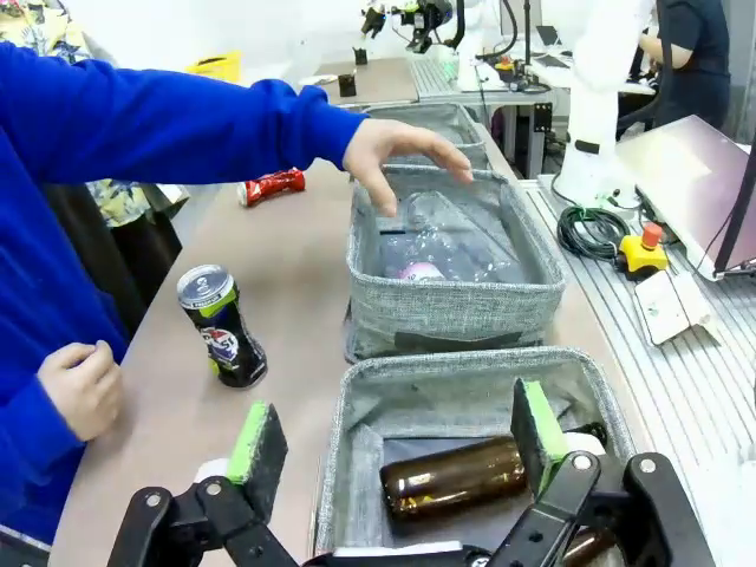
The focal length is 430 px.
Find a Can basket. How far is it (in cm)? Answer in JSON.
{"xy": [397, 315], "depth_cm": 39.7}
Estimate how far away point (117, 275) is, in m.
0.731
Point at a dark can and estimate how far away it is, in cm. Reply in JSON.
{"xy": [208, 292], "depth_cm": 37.2}
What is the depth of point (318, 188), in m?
0.789
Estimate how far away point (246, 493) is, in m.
0.099
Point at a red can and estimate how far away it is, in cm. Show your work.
Location: (253, 191)
Edge pixels: (239, 196), (304, 177)
Size in pixels = √((304 − 239)² + (196 − 177)²) = 68 px
Physical size ≈ 12.4 cm
Depth = focal length × physical size ÷ size in pixels = 430 × 12.4 ÷ 68 = 78.4 cm
